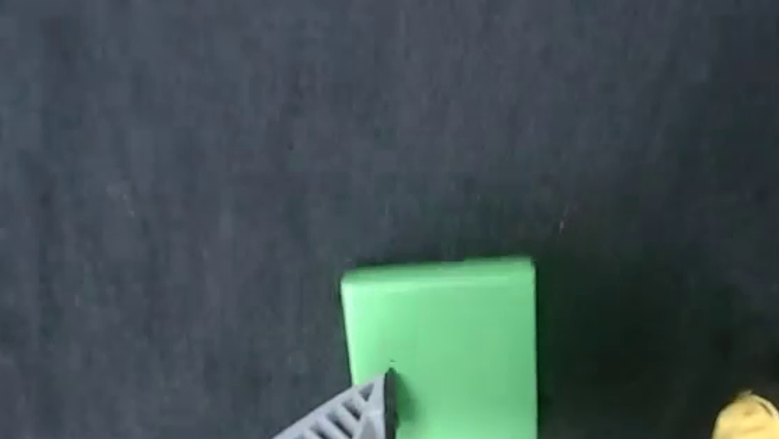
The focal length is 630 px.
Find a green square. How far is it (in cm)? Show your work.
Location: (451, 326)
Endpoints: (351, 364), (535, 350)
Size in the image = sqrt((535 - 351)**2 + (364 - 350)**2) = 185 px
Physical size ~ 3.3 cm
Distance from the camera = focal length * physical size / size in the image = 630 * 3.3 / 185 = 11.2 cm
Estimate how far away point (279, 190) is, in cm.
10.5
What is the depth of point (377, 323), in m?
0.111
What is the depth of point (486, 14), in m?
0.097
